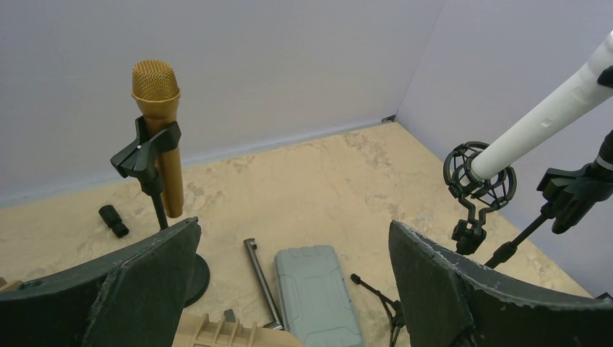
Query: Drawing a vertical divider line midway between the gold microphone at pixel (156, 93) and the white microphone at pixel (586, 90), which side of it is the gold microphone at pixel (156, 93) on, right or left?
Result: Left
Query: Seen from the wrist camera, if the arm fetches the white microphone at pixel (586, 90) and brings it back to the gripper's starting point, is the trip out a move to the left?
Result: No
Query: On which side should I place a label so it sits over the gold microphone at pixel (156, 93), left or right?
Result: Left
